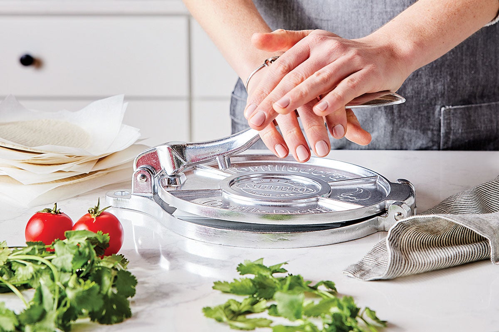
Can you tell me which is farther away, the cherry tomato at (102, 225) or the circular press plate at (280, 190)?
the circular press plate
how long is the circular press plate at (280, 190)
8.0 in
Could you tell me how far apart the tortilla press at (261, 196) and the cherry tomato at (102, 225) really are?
5.7 in
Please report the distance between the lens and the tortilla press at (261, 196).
29.6 in
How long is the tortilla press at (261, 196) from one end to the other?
10.4 in
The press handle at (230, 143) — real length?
9.6 in
